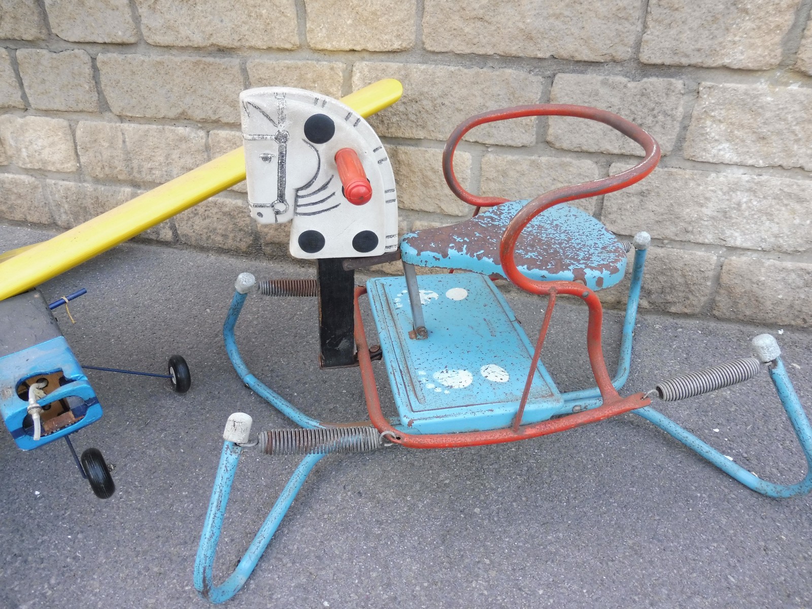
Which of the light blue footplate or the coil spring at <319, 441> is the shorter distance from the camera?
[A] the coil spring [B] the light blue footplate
[A]

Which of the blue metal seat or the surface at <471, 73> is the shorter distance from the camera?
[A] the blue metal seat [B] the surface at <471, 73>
[A]

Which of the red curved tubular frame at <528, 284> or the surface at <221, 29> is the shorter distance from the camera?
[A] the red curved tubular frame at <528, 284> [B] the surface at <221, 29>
[A]

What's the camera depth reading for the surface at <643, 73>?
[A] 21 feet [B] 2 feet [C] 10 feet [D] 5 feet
[D]

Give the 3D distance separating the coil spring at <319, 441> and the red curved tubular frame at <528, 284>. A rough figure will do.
1 foot.

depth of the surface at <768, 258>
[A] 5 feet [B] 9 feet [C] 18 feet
[A]

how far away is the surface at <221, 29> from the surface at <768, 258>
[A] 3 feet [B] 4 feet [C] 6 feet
[B]

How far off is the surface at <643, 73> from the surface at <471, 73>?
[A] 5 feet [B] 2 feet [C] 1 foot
[C]

